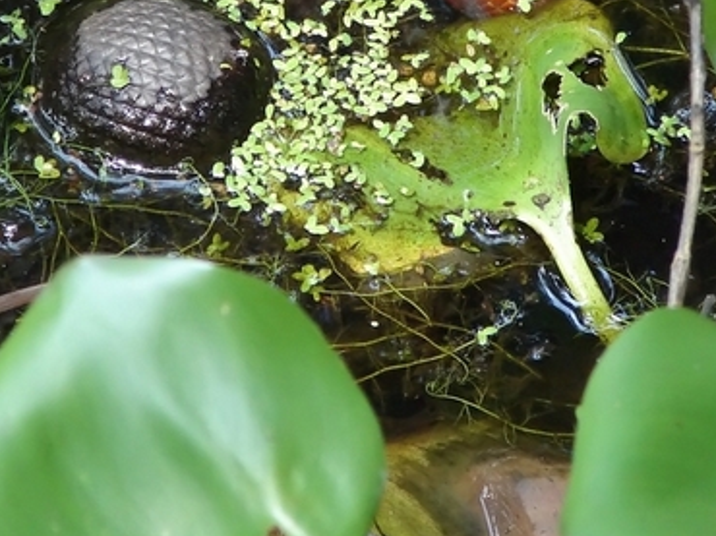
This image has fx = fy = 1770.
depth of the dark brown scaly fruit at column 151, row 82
Around 40.0 cm.
